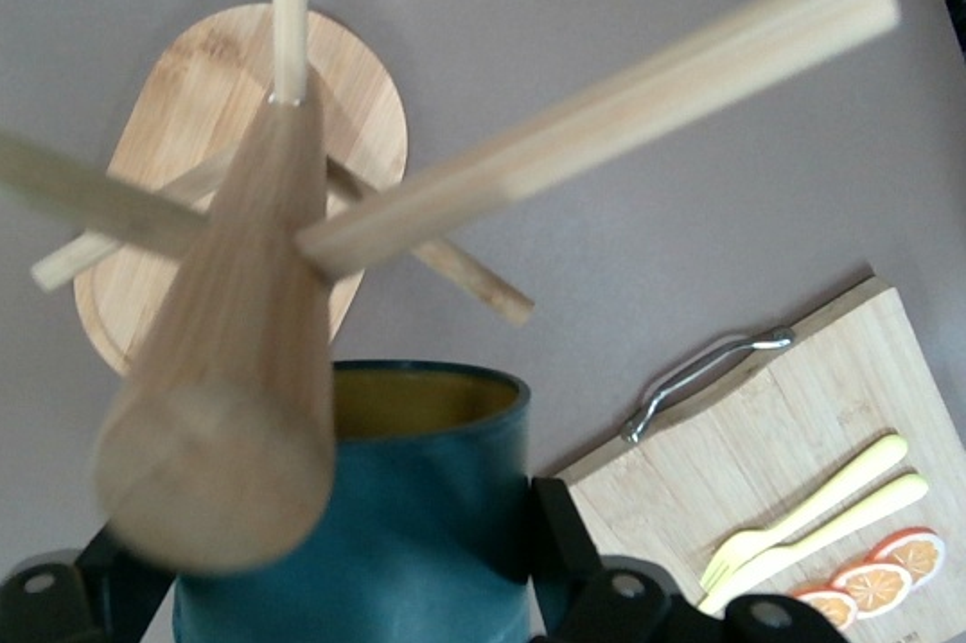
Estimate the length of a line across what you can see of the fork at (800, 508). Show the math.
Real size ≈ 15.5 cm
Opposite edges: (702, 575), (903, 439)
Size in pixels = √((903 − 702)² + (575 − 439)²) = 243 px
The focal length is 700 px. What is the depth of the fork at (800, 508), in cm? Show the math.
Distance from the camera = focal length × real size ÷ size in pixels = 700 × 15.5 ÷ 243 = 44.7 cm
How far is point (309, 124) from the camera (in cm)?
18.3
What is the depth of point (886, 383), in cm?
42.5
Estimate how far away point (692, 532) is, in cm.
45.5
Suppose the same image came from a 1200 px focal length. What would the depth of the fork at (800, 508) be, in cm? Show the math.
Distance from the camera = focal length × real size ÷ size in pixels = 1200 × 15.5 ÷ 243 = 76.5 cm
